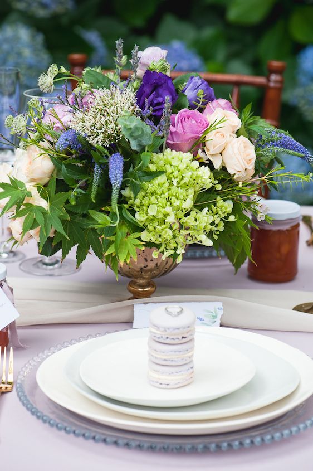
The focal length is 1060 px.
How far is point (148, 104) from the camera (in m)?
1.150
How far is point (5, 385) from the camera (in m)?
1.040
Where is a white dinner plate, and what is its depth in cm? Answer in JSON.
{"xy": [230, 404], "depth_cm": 95.8}
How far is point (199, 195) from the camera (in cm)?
117.2
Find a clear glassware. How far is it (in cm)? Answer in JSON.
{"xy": [41, 260], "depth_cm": 140.0}
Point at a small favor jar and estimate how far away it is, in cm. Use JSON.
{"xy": [275, 243], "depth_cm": 132.1}
